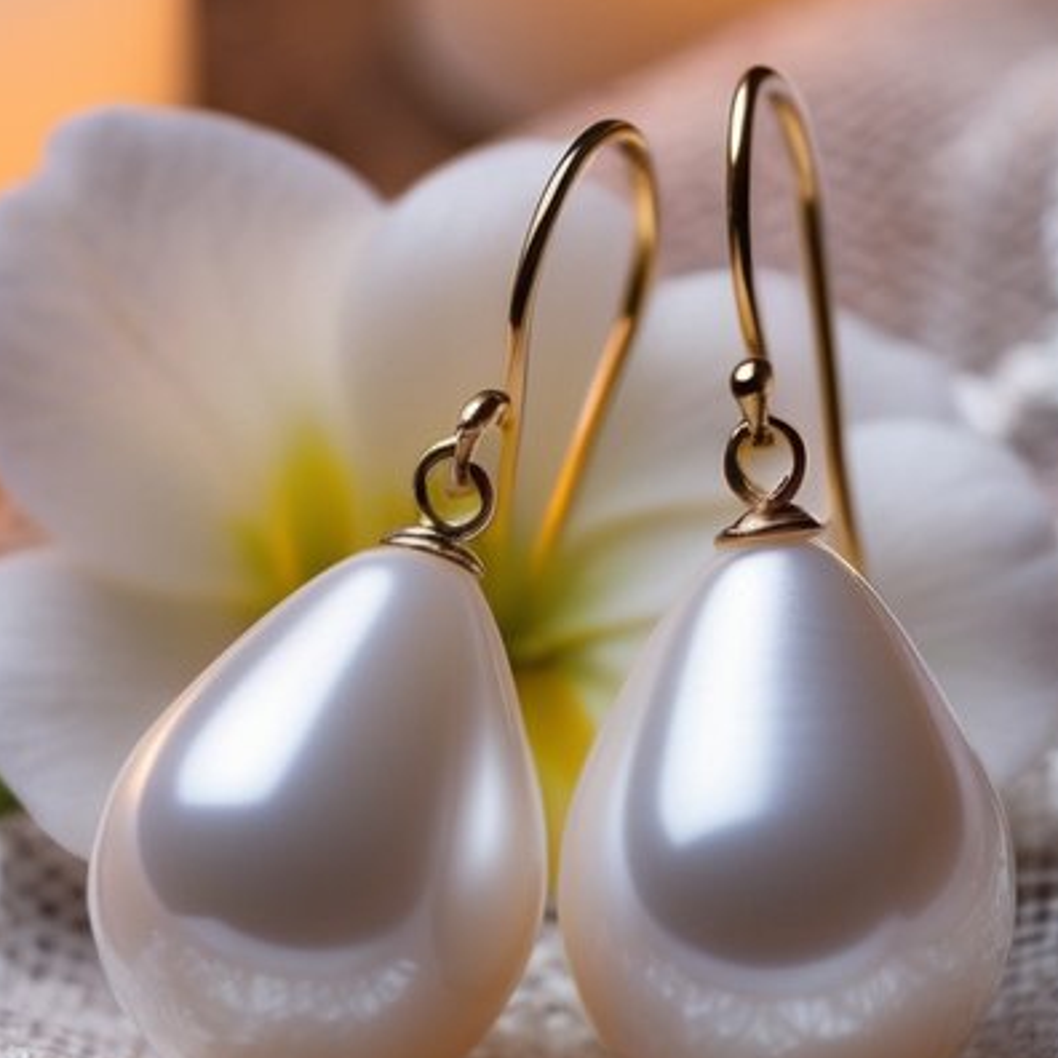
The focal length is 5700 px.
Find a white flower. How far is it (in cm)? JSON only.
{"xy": [319, 404], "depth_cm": 20.7}
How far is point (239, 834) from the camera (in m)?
0.186
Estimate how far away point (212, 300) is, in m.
0.204
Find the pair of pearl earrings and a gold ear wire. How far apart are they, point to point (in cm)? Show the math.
Pair of pearl earrings: at (682, 818), depth ≈ 18.6 cm
Gold ear wire: at (752, 327), depth ≈ 19.8 cm
Difference in the image plane ≈ 1.6 cm
Depth difference = 19.8 − 18.6 = 1.2 cm
Straight-line distance = √(difference in the image plane² + depth difference²) = √(1.6² + 1.2²) = 2.0 cm
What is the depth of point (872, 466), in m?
0.204
